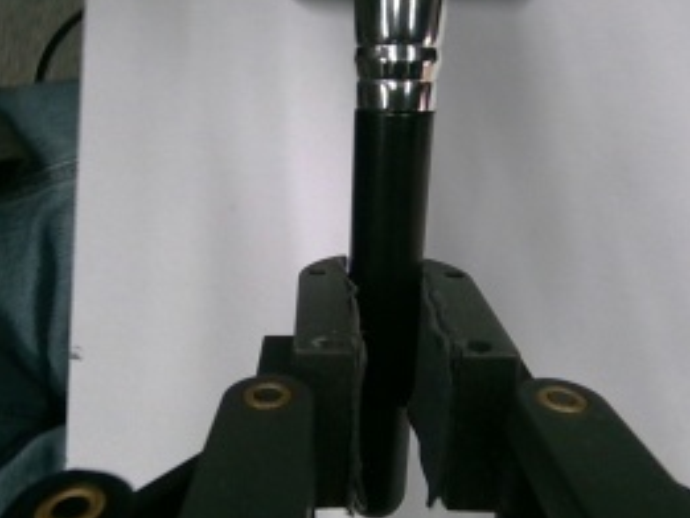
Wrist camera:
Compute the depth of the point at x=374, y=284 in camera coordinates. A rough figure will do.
Approx. 9 centimetres.
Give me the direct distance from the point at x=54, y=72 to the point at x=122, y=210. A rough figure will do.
Approx. 97 centimetres.
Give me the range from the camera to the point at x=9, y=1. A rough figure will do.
Approx. 103 centimetres.
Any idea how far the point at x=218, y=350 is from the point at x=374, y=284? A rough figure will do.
Approx. 8 centimetres.
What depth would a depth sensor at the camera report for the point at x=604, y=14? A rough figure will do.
Approx. 21 centimetres.
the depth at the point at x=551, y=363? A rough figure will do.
Approx. 16 centimetres.
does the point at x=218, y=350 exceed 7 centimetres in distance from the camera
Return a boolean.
True
